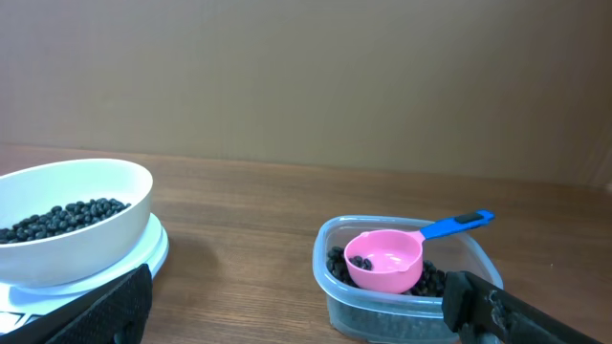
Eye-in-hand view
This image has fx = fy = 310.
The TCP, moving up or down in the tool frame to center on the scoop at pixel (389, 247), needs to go 0.134m down.
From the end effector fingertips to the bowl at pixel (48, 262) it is 0.263m.
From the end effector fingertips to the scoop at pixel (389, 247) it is 0.249m.
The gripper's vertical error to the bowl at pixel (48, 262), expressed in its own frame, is 0.101m down.
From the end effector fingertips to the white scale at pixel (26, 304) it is 0.315m.
